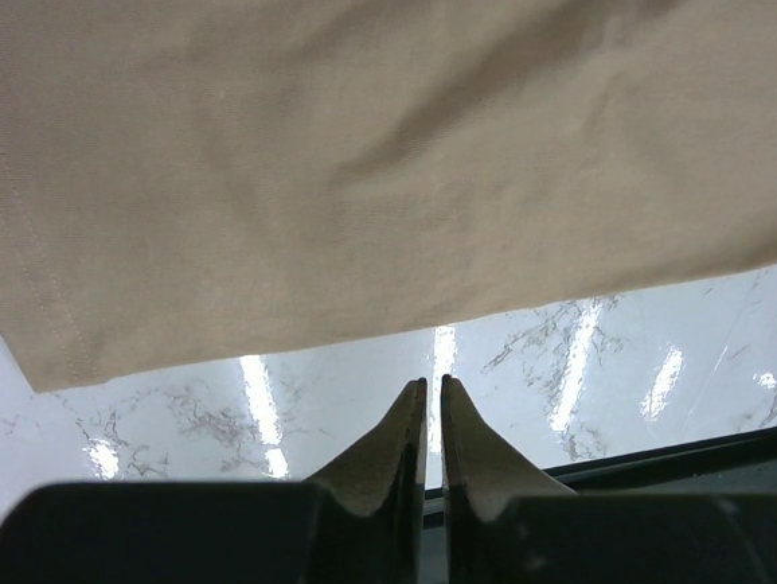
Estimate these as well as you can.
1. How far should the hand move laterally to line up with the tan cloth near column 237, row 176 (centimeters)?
left 6.3
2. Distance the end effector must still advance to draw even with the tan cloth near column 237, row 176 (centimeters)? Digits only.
6.5
